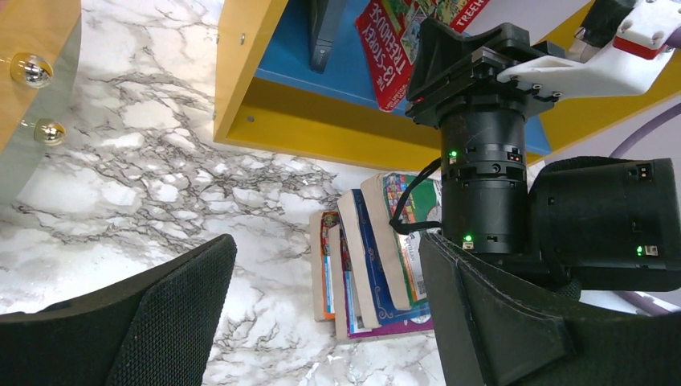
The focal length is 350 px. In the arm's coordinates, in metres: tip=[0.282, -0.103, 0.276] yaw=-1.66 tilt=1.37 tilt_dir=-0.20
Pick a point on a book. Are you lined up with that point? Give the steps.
Book: at (322, 219)
Spot straight below the gripper: (209, 317)
Error right in the image ~ 0.111 m
Error up in the image ~ 0.120 m
Image right, in the arm's axes = (cos(yaw), sin(yaw)) = (cos(-1.66), sin(-1.66)) = (-0.089, -0.996)
Image up, in the arm's axes = (-sin(yaw), cos(yaw)) = (0.996, -0.089)
Move = error right * image right + error up * image up = 0.111 * (-0.089, -0.996) + 0.120 * (0.996, -0.089) = (0.110, -0.121) m
Target = tip + move = (0.282, -0.103) + (0.110, -0.121) = (0.392, -0.224) m
Length of the move = sqrt(0.110**2 + (-0.121)**2) = 0.164 m
Lined up (within 0.02 m)? 0.164 >= 0.02, so no
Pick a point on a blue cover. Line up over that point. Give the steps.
Blue cover: at (391, 315)
Spot straight below the gripper: (209, 317)
Error right in the image ~ 0.161 m
Error up in the image ~ 0.000 m
Image right, in the arm's axes = (cos(yaw), sin(yaw)) = (cos(-1.66), sin(-1.66)) = (-0.089, -0.996)
Image up, in the arm's axes = (-sin(yaw), cos(yaw)) = (0.996, -0.089)
Move = error right * image right + error up * image up = 0.161 * (-0.089, -0.996) + 0.000 * (0.996, -0.089) = (-0.014, -0.160) m
Target = tip + move = (0.282, -0.103) + (-0.014, -0.160) = (0.268, -0.263) m
Length of the move = sqrt((-0.014)**2 + (-0.160)**2) = 0.161 m
Already lined up (within 0.02 m)? 0.161 >= 0.02, so no
